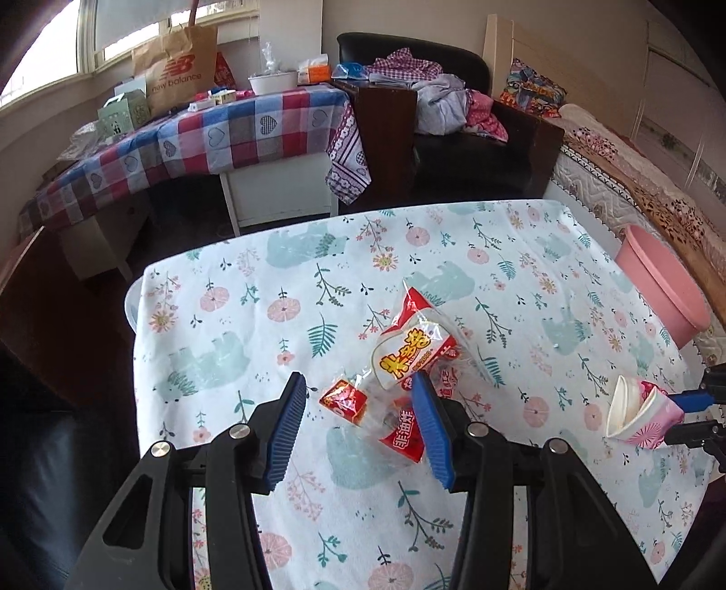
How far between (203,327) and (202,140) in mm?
701

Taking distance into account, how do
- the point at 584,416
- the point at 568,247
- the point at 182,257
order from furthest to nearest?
the point at 568,247
the point at 182,257
the point at 584,416

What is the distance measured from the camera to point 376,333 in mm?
178

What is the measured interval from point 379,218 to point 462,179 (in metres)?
0.785

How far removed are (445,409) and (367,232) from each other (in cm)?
17.4

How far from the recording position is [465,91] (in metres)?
0.795

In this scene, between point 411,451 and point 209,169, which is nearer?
point 411,451

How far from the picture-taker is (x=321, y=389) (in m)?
0.153

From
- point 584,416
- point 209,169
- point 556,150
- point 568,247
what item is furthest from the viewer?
point 556,150

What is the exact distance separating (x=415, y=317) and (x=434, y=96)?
102.7cm

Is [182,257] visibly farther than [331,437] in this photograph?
Yes

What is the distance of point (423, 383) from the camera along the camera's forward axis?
10.7cm

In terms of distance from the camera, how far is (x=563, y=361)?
16.9 centimetres

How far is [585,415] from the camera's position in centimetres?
14.1

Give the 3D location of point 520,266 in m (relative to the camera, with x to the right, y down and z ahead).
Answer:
(0.150, -0.039, 0.231)

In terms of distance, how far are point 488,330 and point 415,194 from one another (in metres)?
0.804

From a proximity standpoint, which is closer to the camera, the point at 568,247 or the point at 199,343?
the point at 199,343

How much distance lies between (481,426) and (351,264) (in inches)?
6.40

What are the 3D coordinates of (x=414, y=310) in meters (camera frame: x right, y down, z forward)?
(0.027, 0.001, 0.140)

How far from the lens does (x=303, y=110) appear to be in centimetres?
61.8

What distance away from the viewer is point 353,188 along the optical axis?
2.619 feet

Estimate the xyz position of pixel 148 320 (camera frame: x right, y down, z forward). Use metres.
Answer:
(-0.156, 0.009, 0.162)

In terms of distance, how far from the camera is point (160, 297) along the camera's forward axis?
0.582 feet
